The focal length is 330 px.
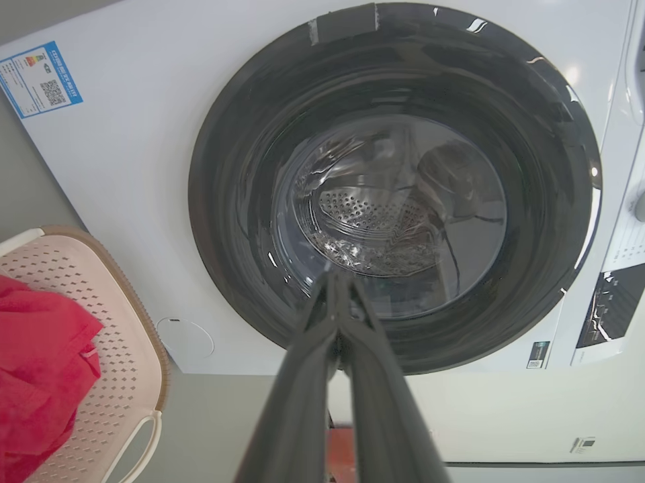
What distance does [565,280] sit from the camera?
41.2 cm

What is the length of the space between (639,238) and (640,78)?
23.2 cm

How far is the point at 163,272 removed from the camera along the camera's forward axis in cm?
58.7

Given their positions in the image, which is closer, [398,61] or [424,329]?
[398,61]

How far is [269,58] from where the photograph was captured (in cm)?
39.5

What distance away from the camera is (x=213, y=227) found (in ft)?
1.582

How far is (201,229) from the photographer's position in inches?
19.80

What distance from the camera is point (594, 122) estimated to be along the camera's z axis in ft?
1.261

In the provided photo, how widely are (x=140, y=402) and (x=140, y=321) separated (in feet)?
0.457

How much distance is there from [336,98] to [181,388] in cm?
65.5

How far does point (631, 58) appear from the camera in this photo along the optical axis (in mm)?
353

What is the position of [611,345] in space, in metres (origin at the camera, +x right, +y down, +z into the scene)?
(0.530, 0.192, 0.553)

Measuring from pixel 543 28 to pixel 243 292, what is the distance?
50.3 centimetres

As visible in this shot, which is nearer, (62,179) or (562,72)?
(562,72)

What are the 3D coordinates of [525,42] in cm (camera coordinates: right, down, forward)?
(22.0, -21.7, 34.5)

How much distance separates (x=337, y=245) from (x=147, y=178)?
0.304 meters

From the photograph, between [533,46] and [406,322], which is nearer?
[533,46]

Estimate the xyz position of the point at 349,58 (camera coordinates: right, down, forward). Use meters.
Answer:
(0.030, -0.206, 0.373)

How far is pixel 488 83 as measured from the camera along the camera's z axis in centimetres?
35.4

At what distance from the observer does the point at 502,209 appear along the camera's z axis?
1.325ft

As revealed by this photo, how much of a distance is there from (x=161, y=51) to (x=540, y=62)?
446mm
